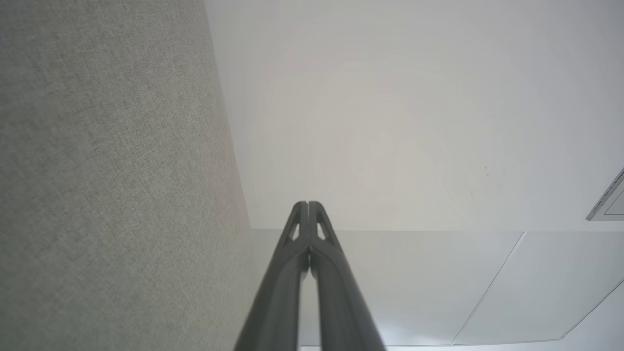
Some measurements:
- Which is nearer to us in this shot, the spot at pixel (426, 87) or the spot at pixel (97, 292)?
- The spot at pixel (97, 292).
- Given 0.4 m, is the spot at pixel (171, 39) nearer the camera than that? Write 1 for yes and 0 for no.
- 1
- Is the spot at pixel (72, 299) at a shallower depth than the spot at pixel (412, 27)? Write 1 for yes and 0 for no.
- 1
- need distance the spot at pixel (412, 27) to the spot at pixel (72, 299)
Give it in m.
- About 0.476 m.
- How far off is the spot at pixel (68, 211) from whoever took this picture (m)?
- About 0.124 m.
